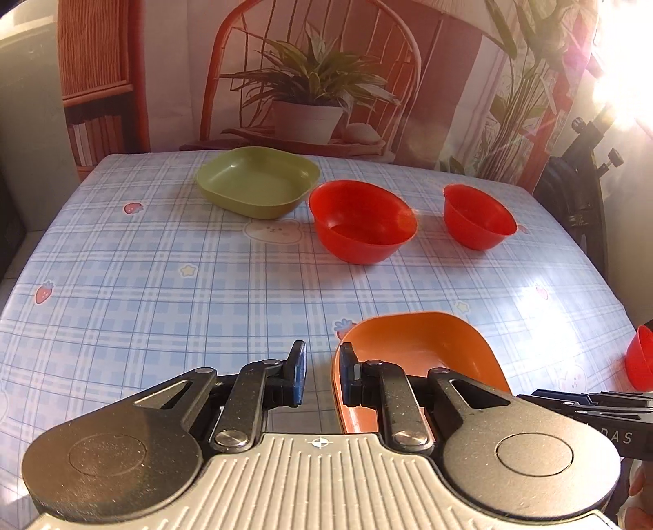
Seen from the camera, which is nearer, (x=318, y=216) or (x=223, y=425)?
(x=223, y=425)

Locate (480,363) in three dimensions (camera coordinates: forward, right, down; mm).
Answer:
(220, 131, 72)

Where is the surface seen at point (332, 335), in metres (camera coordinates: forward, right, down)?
(0.257, 0.010, 0.051)

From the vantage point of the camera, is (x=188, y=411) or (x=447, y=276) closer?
(x=188, y=411)

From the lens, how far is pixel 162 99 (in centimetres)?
44.3

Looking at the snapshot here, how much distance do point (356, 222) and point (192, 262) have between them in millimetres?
190

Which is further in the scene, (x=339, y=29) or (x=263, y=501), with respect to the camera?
(x=339, y=29)

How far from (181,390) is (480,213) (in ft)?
1.454

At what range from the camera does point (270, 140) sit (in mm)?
559

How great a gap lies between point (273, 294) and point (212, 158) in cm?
29.5

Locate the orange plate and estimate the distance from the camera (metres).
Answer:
(412,346), 0.243 metres

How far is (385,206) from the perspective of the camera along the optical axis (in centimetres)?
34.1

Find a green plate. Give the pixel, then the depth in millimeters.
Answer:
(256,183), 392 millimeters

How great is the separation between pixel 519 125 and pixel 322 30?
532mm

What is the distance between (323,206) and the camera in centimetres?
32.7

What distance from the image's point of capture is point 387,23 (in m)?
0.402

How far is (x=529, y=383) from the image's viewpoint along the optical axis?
0.246 metres

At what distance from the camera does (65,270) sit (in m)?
0.246

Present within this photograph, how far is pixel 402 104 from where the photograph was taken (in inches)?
21.40
